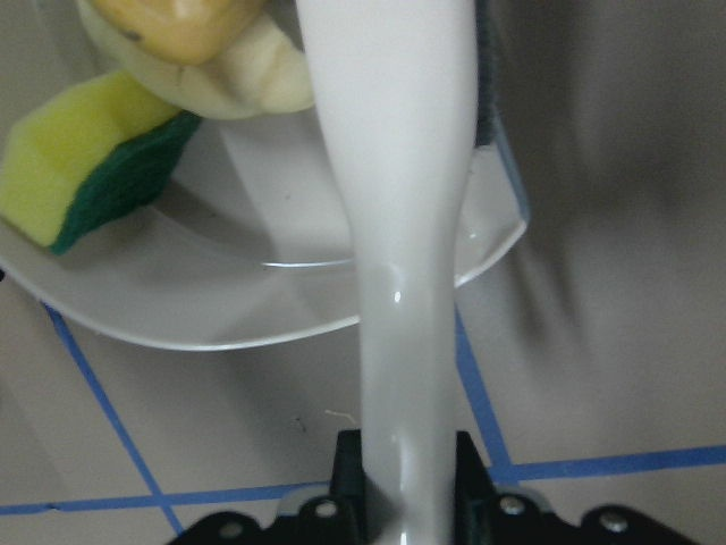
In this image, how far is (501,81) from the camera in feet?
0.623

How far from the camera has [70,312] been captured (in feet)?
0.572

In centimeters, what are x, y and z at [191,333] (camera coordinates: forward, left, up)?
(18.9, 6.4, -2.3)

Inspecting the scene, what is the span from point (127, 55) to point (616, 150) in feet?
0.546

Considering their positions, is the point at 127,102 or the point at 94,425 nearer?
the point at 127,102

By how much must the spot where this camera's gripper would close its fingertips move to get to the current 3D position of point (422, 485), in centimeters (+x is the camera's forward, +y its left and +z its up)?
(-3.5, -0.2, 0.9)

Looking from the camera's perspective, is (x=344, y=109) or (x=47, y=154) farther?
(x=47, y=154)

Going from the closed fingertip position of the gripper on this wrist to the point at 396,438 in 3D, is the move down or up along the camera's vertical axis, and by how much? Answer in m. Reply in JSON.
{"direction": "up", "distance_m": 0.020}

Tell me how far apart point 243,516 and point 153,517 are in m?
0.308

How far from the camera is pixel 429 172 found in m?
0.115

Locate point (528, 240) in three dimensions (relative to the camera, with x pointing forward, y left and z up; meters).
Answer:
(0.209, -0.063, 0.011)

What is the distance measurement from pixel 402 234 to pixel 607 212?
11.3 centimetres

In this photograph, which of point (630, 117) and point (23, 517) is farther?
point (23, 517)

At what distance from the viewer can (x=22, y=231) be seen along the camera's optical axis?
17.1 cm

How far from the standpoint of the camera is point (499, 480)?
258 mm

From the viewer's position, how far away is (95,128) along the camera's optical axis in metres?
0.163

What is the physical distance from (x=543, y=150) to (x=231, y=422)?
0.734ft

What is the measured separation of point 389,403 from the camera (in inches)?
4.90

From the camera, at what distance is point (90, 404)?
13.34 inches

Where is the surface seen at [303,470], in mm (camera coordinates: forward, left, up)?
(299, 38, -115)

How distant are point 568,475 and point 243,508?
0.199m

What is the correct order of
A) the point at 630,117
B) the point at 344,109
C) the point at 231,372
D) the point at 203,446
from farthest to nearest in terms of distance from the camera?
the point at 203,446
the point at 231,372
the point at 630,117
the point at 344,109

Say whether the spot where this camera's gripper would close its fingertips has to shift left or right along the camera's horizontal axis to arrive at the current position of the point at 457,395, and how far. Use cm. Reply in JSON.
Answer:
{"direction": "right", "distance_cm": 3.1}

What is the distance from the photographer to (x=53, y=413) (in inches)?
13.99

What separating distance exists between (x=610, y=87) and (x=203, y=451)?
11.40 inches

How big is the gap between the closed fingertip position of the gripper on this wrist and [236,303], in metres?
0.091

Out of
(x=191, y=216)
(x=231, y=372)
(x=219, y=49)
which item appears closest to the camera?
(x=219, y=49)
